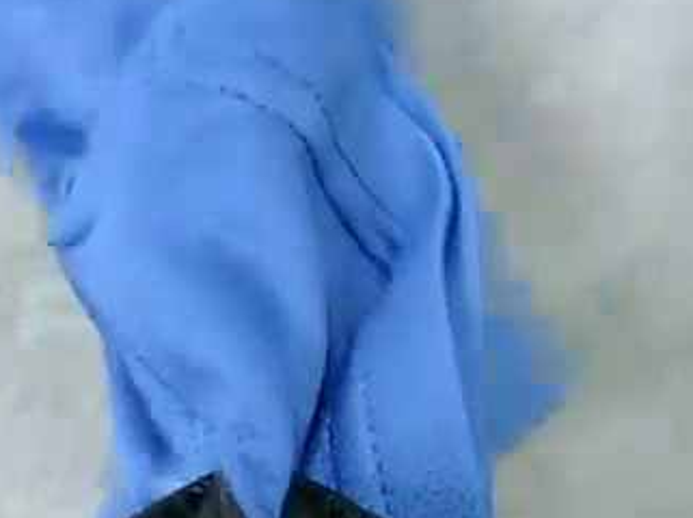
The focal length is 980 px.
depth reading for the surface at 616,469 - 9 inches.
depth reading for the surface at 629,275 - 9 inches.
depth reading for the surface at 508,167 - 9 inches.
depth reading for the surface at 55,339 - 9 inches.
depth reading for the surface at 594,342 - 9 inches.
